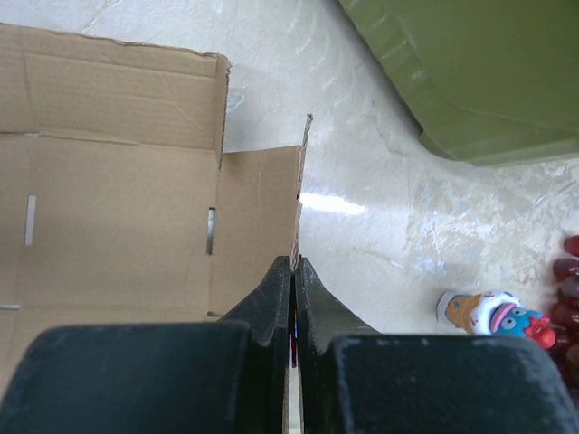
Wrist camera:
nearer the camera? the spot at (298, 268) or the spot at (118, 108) the spot at (298, 268)
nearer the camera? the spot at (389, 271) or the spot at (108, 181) the spot at (108, 181)
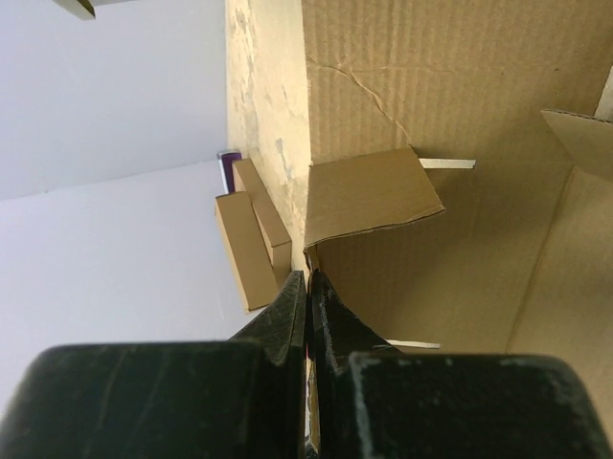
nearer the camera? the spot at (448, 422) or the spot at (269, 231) the spot at (448, 422)
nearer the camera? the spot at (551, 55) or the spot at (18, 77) the spot at (551, 55)
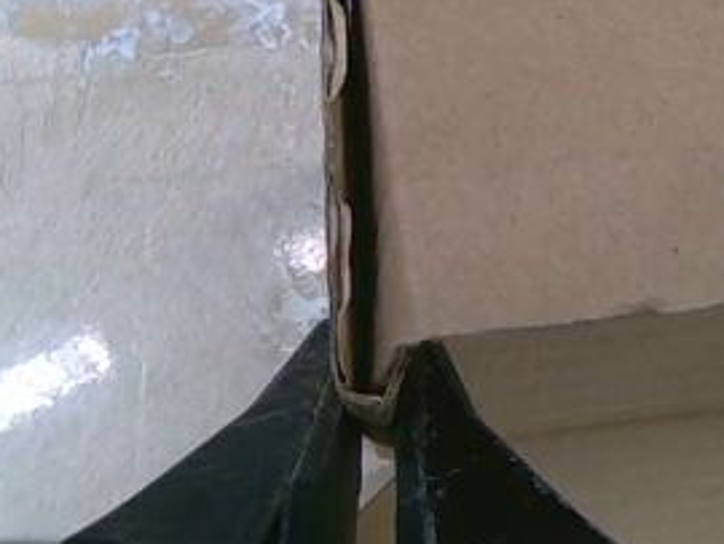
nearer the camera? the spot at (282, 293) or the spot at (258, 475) the spot at (258, 475)
